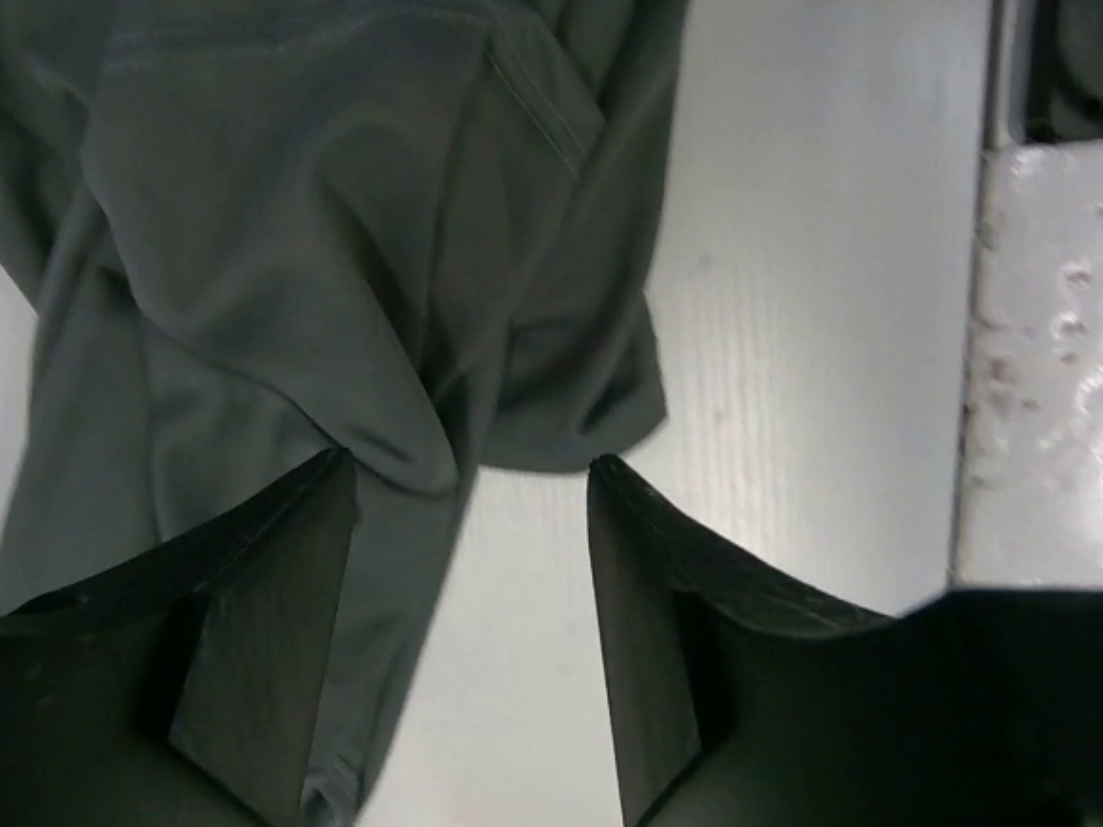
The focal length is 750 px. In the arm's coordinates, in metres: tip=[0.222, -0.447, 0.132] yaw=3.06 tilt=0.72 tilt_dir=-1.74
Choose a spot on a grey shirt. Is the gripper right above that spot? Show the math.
Grey shirt: pixel (312, 202)
Where the gripper would land: (457, 396)
Error right in the image: about -0.035 m
Error up in the image: about 0.054 m
Image right, in the arm's axes = (cos(yaw), sin(yaw)) = (cos(3.06), sin(3.06)) = (-0.997, 0.082)
Image up, in the arm's axes = (-sin(yaw), cos(yaw)) = (-0.082, -0.997)
Move = error right * image right + error up * image up = -0.035 * (-0.997, 0.082) + 0.054 * (-0.082, -0.997) = (0.030, -0.057) m
Goal = tip + move = (0.222, -0.447) + (0.030, -0.057) = (0.252, -0.504) m
Length of the move = sqrt(0.030^2 + (-0.057)^2) = 0.064 m
Lined up (within 0.02 m)? 0.064 >= 0.02, so no
